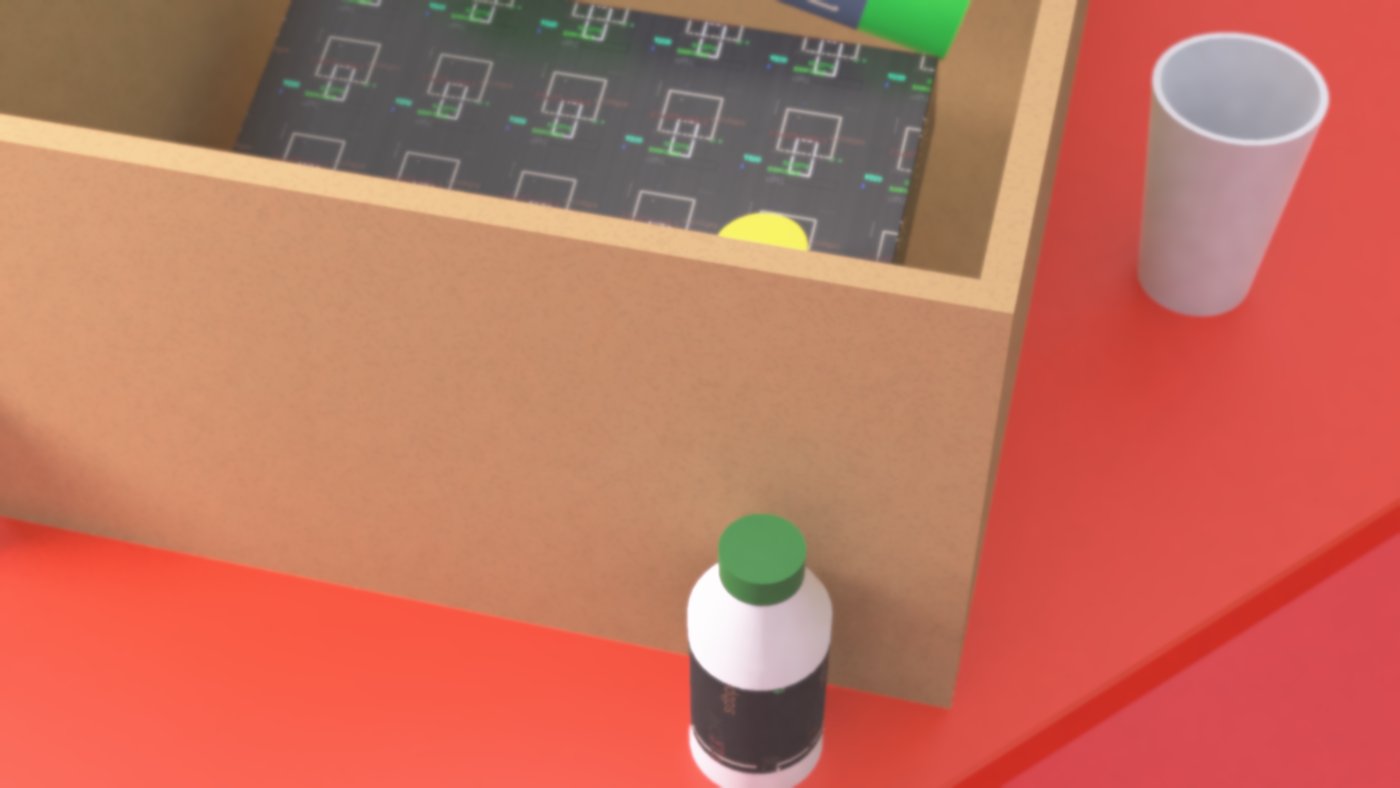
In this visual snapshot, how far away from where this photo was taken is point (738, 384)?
0.685 metres

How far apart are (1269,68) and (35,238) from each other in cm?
51.6

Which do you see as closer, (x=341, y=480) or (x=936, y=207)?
(x=341, y=480)

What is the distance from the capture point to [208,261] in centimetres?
70.5

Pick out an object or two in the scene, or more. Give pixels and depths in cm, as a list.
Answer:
- bottle (758,658): 70.6 cm

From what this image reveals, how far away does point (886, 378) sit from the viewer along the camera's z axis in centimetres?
66.6

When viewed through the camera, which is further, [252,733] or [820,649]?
[252,733]

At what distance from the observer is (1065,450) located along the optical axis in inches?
34.68

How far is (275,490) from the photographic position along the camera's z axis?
79.7cm

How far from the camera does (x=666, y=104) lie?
891mm

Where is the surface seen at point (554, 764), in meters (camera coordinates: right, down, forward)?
(-0.055, 0.140, 0.779)

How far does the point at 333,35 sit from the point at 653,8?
0.215 m

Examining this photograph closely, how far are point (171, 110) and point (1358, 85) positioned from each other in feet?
1.908

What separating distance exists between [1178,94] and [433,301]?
1.242 ft

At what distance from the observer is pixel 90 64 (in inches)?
33.09

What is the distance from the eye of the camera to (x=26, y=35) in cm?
78.7

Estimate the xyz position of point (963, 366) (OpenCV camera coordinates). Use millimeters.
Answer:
(83, -9, 653)

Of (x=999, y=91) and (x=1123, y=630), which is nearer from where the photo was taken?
(x=1123, y=630)
